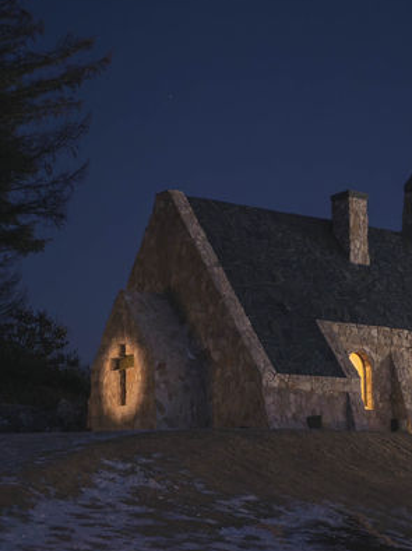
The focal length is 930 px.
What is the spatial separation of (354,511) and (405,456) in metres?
5.71

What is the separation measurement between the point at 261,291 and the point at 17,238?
11.2 m

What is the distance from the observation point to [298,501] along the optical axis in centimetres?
1725

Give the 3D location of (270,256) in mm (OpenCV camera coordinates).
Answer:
(2140, -611, 31211)

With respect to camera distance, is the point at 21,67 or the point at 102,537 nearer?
the point at 102,537

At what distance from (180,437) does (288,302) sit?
397 inches

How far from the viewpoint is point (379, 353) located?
30.7m

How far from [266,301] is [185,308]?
2700 millimetres

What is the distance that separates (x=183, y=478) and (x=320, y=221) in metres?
18.6

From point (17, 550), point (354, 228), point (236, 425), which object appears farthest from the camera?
point (354, 228)

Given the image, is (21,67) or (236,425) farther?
(21,67)

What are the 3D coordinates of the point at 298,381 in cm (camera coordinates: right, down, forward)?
(268, 306, 2695)

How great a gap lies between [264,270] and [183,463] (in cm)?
1274

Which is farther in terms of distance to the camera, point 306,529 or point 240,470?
point 240,470

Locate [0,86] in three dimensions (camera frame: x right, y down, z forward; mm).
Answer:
(-7617, -6974, 37041)

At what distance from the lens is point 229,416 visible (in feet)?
90.6

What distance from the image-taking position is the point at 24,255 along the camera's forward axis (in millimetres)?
36629

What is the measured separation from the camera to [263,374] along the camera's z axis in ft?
87.0

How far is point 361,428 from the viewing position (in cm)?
2731

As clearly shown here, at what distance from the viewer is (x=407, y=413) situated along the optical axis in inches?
1183

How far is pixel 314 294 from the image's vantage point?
30635 millimetres

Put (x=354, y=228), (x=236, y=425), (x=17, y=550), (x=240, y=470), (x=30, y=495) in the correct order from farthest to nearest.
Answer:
(x=354, y=228)
(x=236, y=425)
(x=240, y=470)
(x=30, y=495)
(x=17, y=550)

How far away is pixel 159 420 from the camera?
92.7ft
